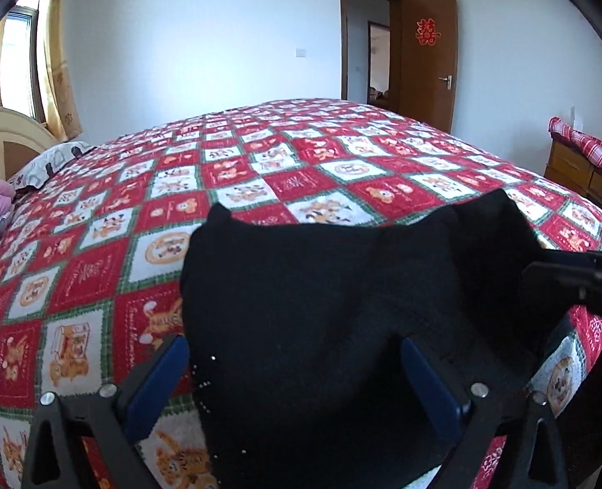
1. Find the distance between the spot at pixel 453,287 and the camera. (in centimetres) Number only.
14.0
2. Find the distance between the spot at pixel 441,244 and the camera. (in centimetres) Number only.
16.1
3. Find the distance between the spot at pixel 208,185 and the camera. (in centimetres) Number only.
36.1
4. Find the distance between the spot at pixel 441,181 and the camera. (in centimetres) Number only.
34.0
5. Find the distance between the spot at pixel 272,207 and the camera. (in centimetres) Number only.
29.5
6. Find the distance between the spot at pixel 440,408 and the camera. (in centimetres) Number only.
6.3
